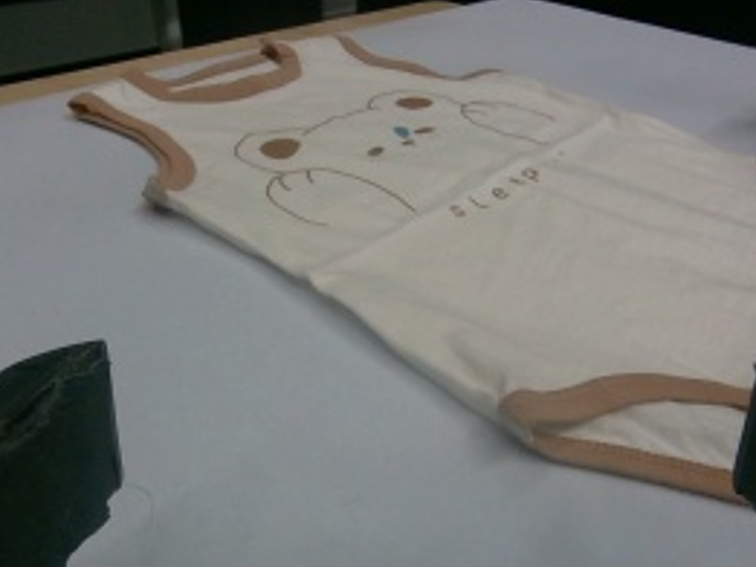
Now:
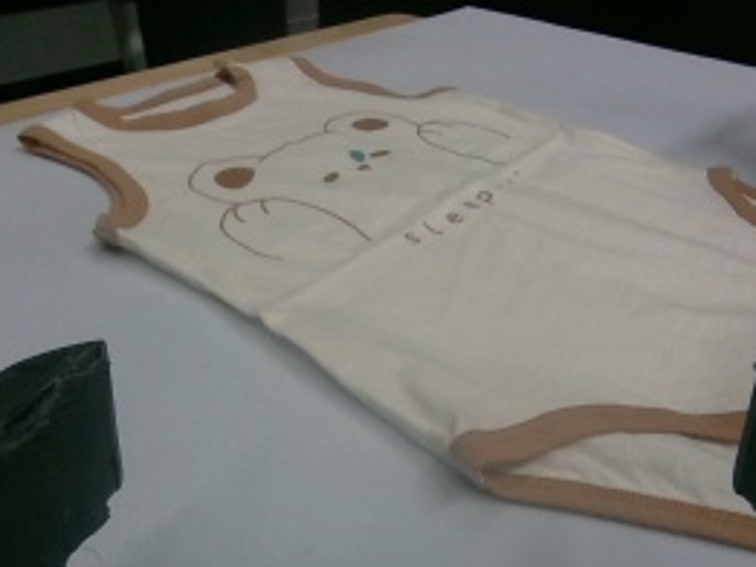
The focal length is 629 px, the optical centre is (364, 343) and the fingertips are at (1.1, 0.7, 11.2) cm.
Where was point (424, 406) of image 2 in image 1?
[472, 367]
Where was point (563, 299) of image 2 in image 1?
[610, 273]
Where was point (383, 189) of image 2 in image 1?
[428, 164]
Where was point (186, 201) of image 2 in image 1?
[233, 168]
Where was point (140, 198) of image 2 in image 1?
[187, 164]
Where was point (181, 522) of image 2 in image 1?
[205, 496]
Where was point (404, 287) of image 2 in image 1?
[449, 257]
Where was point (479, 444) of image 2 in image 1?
[528, 405]
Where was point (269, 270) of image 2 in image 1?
[315, 236]
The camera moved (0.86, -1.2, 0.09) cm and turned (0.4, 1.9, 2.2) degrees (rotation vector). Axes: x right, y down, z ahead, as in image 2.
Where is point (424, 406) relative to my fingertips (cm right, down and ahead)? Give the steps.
Same point in image 1: (472, 367)
Lens distortion: small
Without the rotation = (472, 367) rotated by (-0.4, -1.9, -2.2) degrees = (452, 368)
Shift in y = 368 - 406 = -38 px
Pixels from centre = 368 - 343 = 25 px
Depth = (focal length × move down - pixels from centre × move ahead) / shift = (629 × (-1.2) - 25 × 0.09) / (-38) = (-754.8 - 2.25) / (-38) = -757.05 / (-38) = 19.9 cm
Right of the camera = (x - centre x) × depth / focal length = (424 - 364) × 19.9 / 629 = 1.9 cm
Down from the camera = (y - centre y) × depth / focal length = (406 - 343) × 19.9 / 629 = 2.0 cm
From the fingertips = (right, down, depth) - fingertips = (1.9, 2.0, 19.9) - (1.1, 0.7, 11.2) = (0.8, 1.3, 8.7) cm
Between the fingers? no
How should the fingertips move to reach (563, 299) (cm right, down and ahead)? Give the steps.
Same point in image 1: (610, 273)
Lens distortion: small
Without the rotation = (610, 273) rotated by (-0.4, -1.9, -2.2) degrees = (583, 269)
Shift in y = 269 - 299 = -30 px
Pixels from centre = 269 - 343 = -74 px
Depth = (focal length × move down - pixels from centre × move ahead) / shift = (629 × (-1.2) - (-74) × 0.09) / (-30) = (-754.8 - (-6.66)) / (-30) = -748.14 / (-30) = 24.9 cm
Right of the camera = (x - centre x) × depth / focal length = (563 - 364) × 24.9 / 629 = 7.9 cm
Down from the camera = (y - centre y) × depth / focal length = (299 - 343) × 24.9 / 629 = -1.7 cm
From the fingertips = (right, down, depth) - fingertips = (7.9, -1.7, 24.9) - (1.1, 0.7, 11.2) = (6.8, -2.4, 13.7) cm
Between the fingers? no
